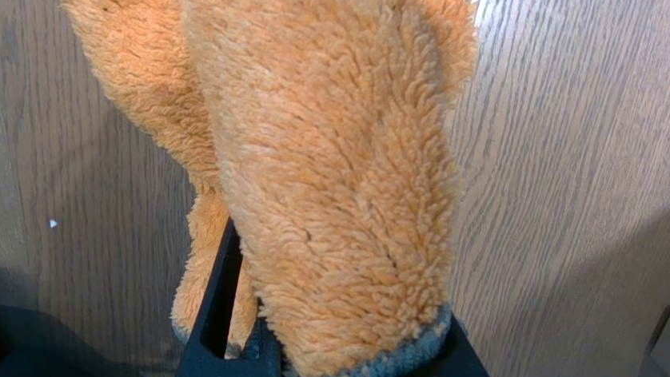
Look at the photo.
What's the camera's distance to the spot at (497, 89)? 44.1 cm
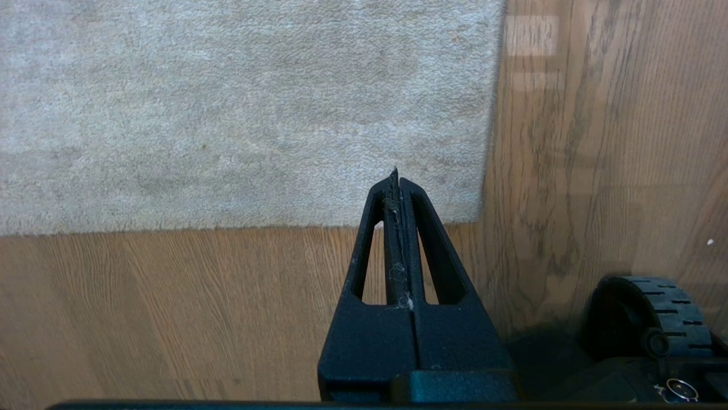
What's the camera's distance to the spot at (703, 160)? 44.5 cm
